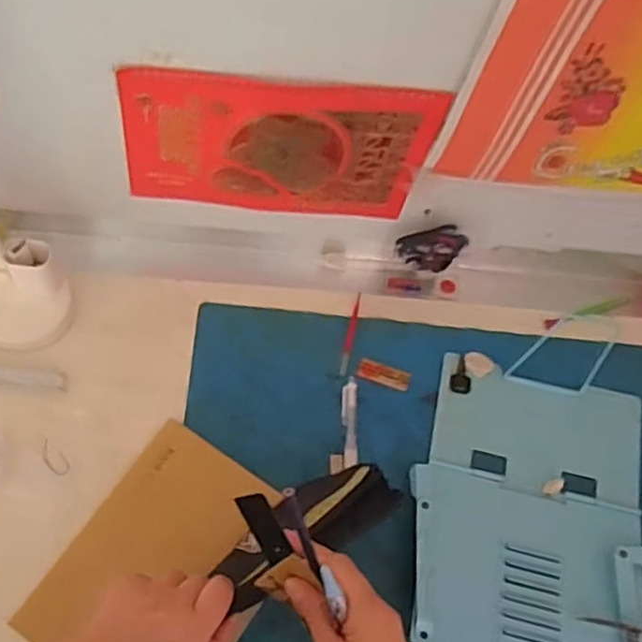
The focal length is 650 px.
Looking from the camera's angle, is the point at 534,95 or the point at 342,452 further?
the point at 342,452

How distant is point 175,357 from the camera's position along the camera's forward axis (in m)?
0.663

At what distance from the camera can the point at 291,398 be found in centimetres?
67.6

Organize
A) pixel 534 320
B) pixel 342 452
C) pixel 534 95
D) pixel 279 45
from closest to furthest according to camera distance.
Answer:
pixel 279 45
pixel 534 95
pixel 342 452
pixel 534 320

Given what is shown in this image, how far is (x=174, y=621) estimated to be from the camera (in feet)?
1.365

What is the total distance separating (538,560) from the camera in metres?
0.619

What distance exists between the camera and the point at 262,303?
0.714 metres

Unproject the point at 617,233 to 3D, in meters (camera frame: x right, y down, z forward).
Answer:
(0.285, -0.077, 0.742)

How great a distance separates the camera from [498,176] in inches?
25.98

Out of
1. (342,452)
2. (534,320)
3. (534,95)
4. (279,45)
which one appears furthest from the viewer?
(534,320)

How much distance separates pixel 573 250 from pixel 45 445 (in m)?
0.581

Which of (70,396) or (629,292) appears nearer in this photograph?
(70,396)

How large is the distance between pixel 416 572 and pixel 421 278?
1.062ft

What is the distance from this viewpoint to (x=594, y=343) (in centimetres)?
72.6

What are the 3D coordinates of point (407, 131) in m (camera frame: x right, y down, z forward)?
(0.066, -0.155, 0.614)

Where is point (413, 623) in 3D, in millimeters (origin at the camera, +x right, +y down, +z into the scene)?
(78, 268, 562)

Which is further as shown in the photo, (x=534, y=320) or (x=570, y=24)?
(x=534, y=320)

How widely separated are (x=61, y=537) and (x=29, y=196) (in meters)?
0.344

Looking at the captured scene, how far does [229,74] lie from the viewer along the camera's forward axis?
1.799ft

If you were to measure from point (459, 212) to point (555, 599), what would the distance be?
0.381 meters

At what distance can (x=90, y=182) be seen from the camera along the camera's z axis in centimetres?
65.2

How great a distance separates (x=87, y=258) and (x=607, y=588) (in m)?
0.617

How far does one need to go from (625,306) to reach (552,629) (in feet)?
1.241
